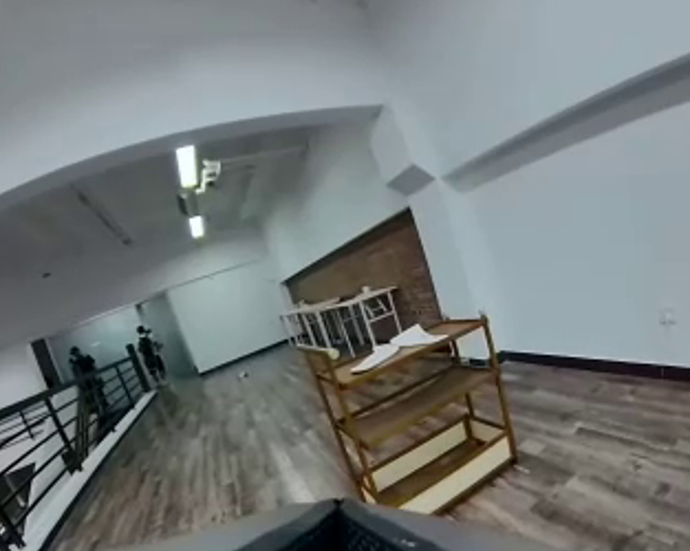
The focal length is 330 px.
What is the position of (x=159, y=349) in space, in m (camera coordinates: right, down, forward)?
(-3.373, 1.246, 5.494)

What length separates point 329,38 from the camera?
2337mm

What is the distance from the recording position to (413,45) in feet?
7.299

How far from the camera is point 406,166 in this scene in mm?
2405

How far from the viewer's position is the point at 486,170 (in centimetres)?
221.2

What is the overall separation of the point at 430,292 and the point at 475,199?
1.042 m

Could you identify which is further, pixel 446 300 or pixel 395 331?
pixel 395 331

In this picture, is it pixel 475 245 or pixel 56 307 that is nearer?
pixel 475 245

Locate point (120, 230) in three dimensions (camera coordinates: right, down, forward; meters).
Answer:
(-3.858, -0.910, 5.225)

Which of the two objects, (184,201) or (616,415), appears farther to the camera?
(184,201)

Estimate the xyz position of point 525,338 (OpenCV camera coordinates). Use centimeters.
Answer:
(131.5, 41.8, 222.9)

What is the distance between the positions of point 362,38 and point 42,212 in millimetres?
4481

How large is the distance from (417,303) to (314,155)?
226.7 cm

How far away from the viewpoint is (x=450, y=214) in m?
2.395

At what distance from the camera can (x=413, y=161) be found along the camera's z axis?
2.343 meters

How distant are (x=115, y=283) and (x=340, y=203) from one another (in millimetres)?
4425

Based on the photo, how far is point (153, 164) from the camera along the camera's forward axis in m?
3.891

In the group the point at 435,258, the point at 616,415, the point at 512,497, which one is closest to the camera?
the point at 512,497

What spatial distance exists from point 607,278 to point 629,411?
2.404 ft

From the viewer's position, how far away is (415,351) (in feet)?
3.596

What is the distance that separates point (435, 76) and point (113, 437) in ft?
17.169

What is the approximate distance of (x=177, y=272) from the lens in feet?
19.182

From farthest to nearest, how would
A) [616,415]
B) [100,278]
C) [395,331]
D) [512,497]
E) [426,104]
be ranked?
[100,278], [395,331], [426,104], [616,415], [512,497]
